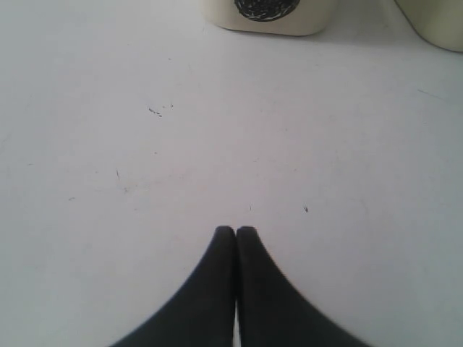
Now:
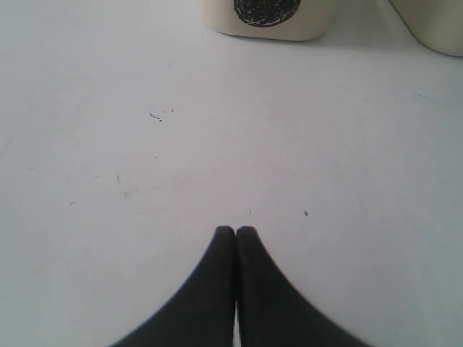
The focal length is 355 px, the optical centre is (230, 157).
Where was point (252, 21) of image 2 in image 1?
[252, 15]
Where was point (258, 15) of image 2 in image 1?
[259, 9]
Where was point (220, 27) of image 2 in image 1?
[220, 22]
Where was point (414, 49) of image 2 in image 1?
[416, 45]
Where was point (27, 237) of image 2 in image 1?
[26, 233]
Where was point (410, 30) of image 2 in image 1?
[412, 25]
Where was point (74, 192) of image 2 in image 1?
[73, 188]
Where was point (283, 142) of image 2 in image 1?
[284, 138]
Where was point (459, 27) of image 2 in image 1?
[461, 23]
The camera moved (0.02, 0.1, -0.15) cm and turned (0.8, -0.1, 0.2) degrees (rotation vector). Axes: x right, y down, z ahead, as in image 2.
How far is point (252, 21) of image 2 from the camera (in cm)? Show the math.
Same point in image 1: (252, 15)
Lens distortion: small
Corrected for the turn = (252, 15) rotated by (-0.8, 0.1, -0.2) degrees = (252, 21)
Parallax in x = 252 - 252 = 0 px, too small to triangulate
Depth ≈ 38.4 cm
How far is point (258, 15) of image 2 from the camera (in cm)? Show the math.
Same point in image 1: (259, 9)
Lens distortion: small
Corrected for the turn = (259, 9) rotated by (-0.8, 0.1, -0.2) degrees = (259, 15)
Parallax in x = 259 - 258 = 1 px, too small to triangulate
Depth ≈ 38.0 cm
